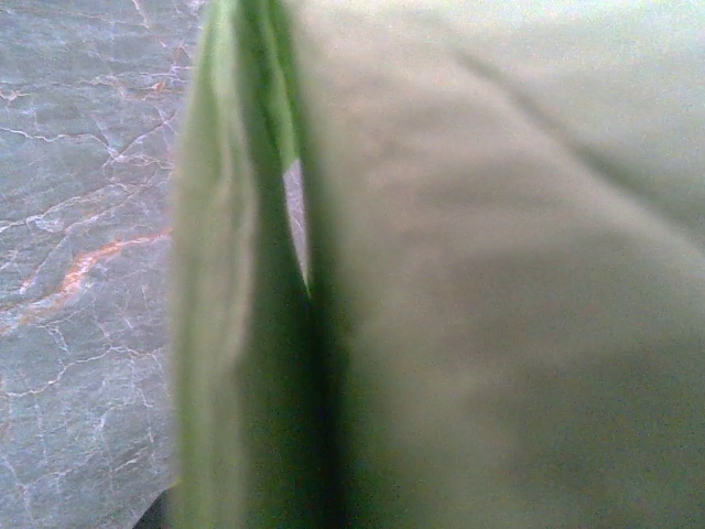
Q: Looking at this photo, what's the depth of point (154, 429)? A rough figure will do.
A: About 179 mm.
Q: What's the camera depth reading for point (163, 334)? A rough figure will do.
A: About 194 mm.
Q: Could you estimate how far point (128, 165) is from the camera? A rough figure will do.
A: About 217 mm.
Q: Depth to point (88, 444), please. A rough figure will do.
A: About 167 mm.
